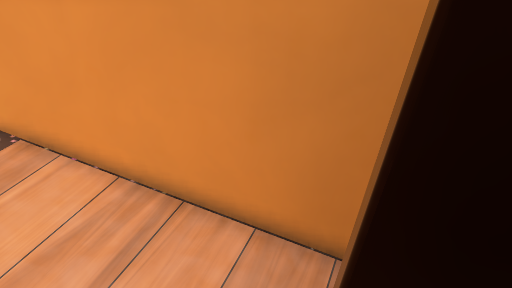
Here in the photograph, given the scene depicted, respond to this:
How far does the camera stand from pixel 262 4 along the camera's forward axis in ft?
1.35

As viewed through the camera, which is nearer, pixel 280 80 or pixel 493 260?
pixel 493 260

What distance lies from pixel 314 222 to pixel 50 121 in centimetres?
45.7

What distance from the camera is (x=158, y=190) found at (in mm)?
629

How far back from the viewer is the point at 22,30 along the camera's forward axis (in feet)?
1.86

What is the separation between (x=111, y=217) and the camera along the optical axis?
0.56 meters

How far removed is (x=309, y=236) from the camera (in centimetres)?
55.0

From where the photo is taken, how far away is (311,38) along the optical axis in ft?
1.34

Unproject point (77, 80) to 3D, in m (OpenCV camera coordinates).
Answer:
(-0.261, -0.093, 0.575)

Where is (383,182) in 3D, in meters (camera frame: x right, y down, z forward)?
(0.021, 0.006, 0.066)

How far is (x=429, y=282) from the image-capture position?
7.2cm

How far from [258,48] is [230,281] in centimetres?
28.6

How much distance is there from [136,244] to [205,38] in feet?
0.94

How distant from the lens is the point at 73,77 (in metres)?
0.57

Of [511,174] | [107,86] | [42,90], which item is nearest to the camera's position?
[511,174]

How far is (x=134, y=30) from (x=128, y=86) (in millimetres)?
84

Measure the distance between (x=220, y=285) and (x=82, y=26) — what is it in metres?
0.38

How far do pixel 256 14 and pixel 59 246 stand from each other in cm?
38.5

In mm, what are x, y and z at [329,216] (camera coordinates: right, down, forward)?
(97, 96, 518)

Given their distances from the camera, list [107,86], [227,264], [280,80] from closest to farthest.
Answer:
[280,80], [227,264], [107,86]

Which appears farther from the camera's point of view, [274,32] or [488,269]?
[274,32]

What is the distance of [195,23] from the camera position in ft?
1.49
